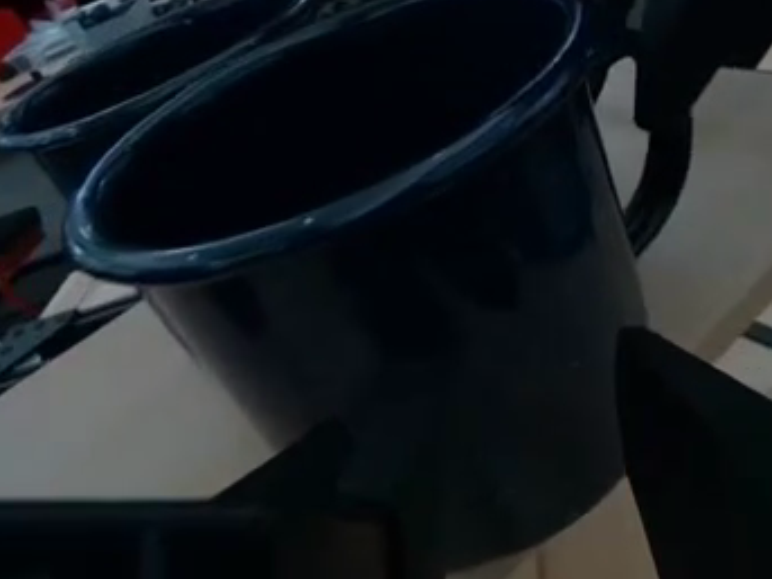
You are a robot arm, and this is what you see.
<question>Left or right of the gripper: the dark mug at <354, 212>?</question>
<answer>Left</answer>
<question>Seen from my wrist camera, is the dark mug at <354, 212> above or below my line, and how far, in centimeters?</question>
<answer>2.6 cm up</answer>
